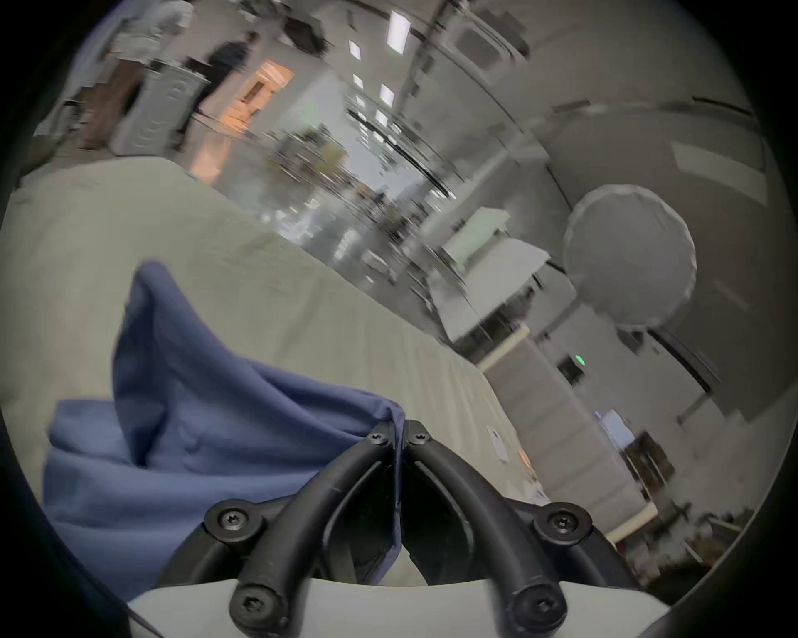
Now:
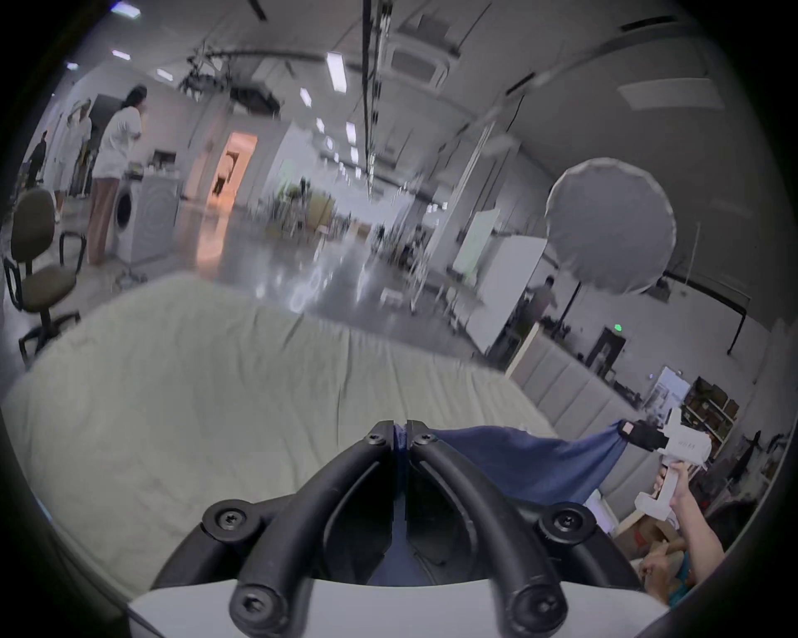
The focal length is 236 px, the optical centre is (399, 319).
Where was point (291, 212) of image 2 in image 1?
[300, 152]
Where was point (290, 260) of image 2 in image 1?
[283, 197]
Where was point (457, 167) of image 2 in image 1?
[478, 160]
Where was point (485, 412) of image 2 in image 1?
[457, 402]
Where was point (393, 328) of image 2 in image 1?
[368, 289]
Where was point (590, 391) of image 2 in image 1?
[569, 411]
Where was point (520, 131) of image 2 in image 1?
[553, 149]
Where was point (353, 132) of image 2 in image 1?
[389, 97]
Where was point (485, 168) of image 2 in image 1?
[506, 170]
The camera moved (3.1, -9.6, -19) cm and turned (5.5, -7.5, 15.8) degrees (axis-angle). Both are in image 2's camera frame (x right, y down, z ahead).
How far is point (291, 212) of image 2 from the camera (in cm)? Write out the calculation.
Match in image 1: (300, 152)
Lens distortion: too large to triangulate
Depth: about 524.1 cm
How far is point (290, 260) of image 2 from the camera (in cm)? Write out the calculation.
Match in image 1: (283, 197)
Lens distortion: too large to triangulate
Depth: about 350.6 cm
